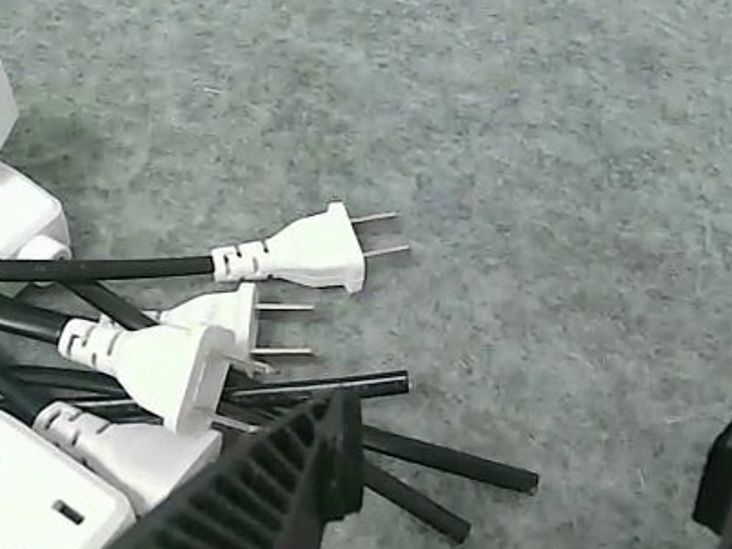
**Question:** Going by depth from the camera, is the surface at 534,235 the nearer one relative to the surface at 616,73? (Y/N)
**Answer:** Y

**Question:** Going by depth from the camera, is the surface at 93,466 the nearer one relative to the surface at 191,220? (Y/N)
**Answer:** Y

**Question:** Checking: how far is the surface at 700,400 from the surface at 93,466? (Unit: inches)
**Answer:** ~5.7 inches

**Question:** How far away from the viewer does the surface at 700,400 sit? (Unit: inches)
**Answer:** ~8.0 inches

